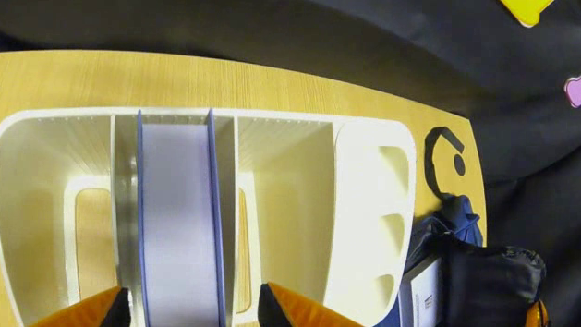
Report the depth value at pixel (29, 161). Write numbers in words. Fifteen centimetres.
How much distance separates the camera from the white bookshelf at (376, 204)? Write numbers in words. Twenty-three centimetres.
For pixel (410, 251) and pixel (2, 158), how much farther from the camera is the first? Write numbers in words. Twenty-eight centimetres.
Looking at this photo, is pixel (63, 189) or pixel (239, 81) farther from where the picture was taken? Pixel (239, 81).
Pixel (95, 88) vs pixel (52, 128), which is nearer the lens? Pixel (52, 128).
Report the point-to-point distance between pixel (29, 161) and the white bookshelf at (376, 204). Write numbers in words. Twenty-eight centimetres.
